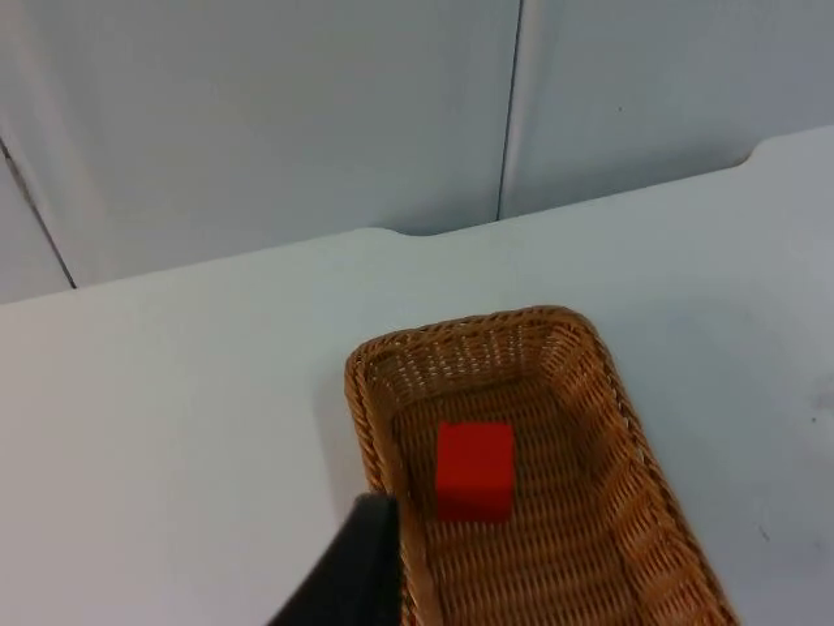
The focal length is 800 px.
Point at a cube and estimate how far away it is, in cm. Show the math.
Pixel: (472, 471)
Opposite edges: (475, 421), (475, 522)
Span in the image = 522 - 421 = 101 px
Actual span ≈ 6.8 cm
Depth = focal length * actual span / span in the image = 800 * 6.8 / 101 = 53.9 cm
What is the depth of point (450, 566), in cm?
52.7
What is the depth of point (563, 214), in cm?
76.2
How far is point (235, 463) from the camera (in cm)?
58.8
